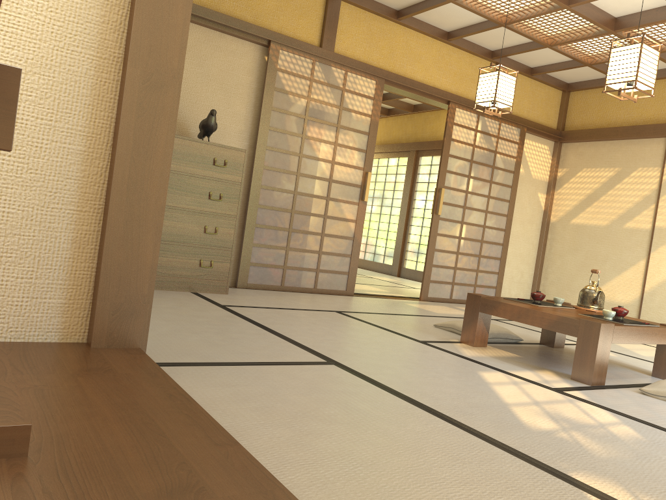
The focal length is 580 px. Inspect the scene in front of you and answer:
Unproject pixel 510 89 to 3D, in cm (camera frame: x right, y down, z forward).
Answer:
(146, -131, 473)

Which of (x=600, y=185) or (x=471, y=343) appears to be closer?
(x=471, y=343)

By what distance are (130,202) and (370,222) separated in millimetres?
9156

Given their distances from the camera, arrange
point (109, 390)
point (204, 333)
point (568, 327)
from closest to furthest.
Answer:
1. point (109, 390)
2. point (204, 333)
3. point (568, 327)

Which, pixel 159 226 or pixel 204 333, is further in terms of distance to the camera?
pixel 204 333

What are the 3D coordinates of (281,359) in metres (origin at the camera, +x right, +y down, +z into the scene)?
(-0.24, 0.52, 2.76)

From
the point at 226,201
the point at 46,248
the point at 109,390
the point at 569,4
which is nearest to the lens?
the point at 109,390

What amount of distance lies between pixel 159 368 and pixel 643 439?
1883 mm

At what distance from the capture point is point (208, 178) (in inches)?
178

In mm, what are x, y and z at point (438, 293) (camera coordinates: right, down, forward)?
(1222, 508, 6671)

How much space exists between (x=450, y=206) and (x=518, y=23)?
202cm

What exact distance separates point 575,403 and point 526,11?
414 centimetres

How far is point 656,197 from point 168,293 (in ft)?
18.0

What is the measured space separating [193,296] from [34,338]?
2412 mm

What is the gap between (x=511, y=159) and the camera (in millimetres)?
7093

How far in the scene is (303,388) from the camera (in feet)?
7.60

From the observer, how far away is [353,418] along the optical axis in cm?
202

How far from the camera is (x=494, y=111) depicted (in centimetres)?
689

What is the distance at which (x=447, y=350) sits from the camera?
3621 millimetres

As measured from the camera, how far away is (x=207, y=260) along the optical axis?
15.1ft

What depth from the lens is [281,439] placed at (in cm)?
173

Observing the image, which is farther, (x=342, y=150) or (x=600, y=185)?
(x=600, y=185)

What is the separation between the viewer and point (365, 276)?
9.08 meters
